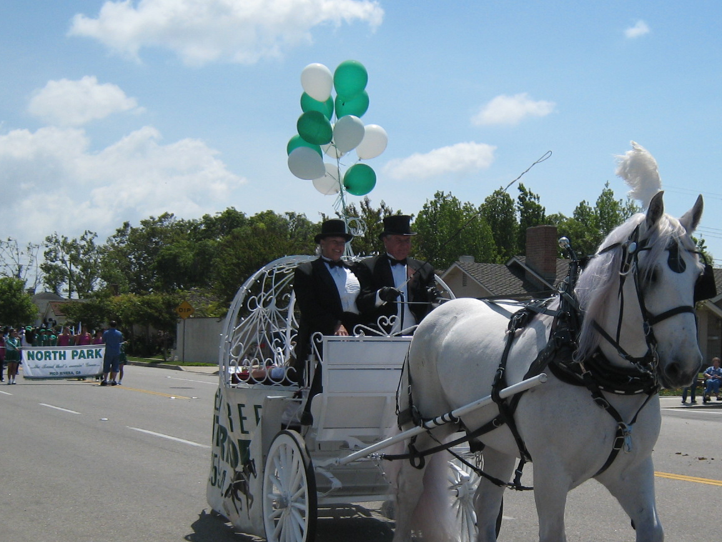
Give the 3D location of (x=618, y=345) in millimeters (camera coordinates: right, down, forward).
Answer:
(1292, 371, 4412)

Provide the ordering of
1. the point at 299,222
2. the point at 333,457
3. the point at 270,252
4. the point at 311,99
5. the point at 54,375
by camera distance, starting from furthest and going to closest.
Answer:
the point at 299,222 > the point at 270,252 > the point at 54,375 > the point at 311,99 > the point at 333,457

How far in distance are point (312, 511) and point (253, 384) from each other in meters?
1.77

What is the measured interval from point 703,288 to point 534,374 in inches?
38.9

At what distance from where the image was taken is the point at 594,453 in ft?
14.7

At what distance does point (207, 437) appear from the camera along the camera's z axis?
1502 centimetres

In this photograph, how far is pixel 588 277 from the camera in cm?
470

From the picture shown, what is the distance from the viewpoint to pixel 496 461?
576 cm

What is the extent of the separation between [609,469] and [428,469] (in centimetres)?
192

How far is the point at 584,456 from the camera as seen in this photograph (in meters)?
4.51

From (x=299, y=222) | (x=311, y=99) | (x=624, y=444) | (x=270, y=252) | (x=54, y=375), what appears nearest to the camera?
(x=624, y=444)

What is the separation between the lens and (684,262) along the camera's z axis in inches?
167

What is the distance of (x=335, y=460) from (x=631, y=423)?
266 centimetres

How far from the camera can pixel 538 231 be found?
36745mm

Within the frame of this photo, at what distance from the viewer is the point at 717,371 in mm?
27092

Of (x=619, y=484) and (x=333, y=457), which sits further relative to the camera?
(x=333, y=457)

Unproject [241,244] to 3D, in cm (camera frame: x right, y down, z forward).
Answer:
(-609, -130, 4773)

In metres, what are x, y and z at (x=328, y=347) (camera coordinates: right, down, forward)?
(-0.23, 0.57, 6.66)

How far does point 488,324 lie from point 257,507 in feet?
8.92

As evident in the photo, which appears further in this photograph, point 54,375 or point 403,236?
point 54,375

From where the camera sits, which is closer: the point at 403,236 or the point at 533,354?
the point at 533,354

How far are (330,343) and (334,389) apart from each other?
1.12 ft

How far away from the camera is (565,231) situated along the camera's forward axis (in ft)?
230
